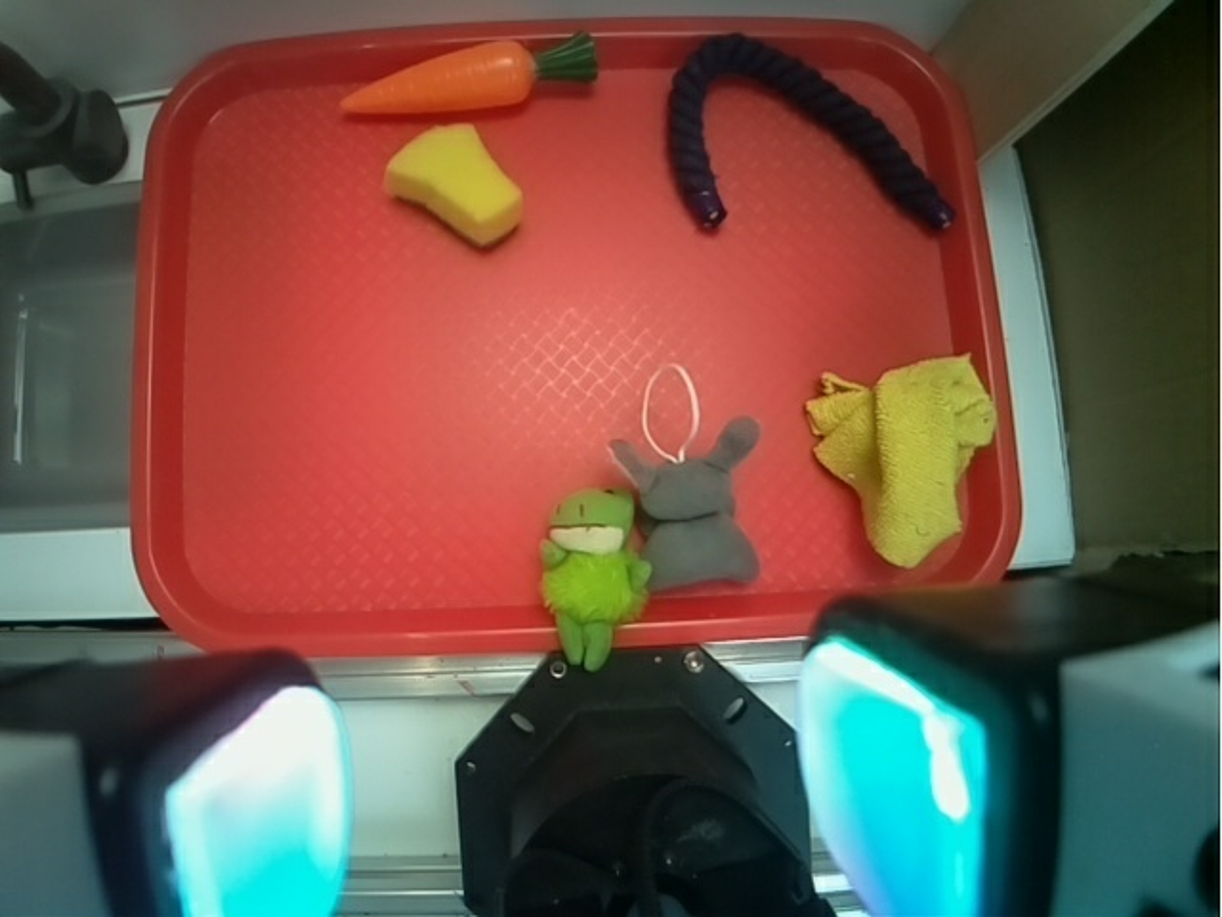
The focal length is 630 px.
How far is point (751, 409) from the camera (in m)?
0.307
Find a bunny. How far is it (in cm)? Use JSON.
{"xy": [692, 512], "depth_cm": 26.9}
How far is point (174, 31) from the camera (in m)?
0.292
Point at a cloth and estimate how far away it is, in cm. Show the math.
Location: (907, 449)
Edge pixels: (846, 485), (988, 395)
Apparent span = sqrt((988 - 846)^2 + (485 - 395)^2) = 168 px
Physical span ≈ 7.9 cm
Distance from the camera = focal length * physical span / apparent span = 630 * 7.9 / 168 = 29.6 cm
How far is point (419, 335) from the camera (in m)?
0.306
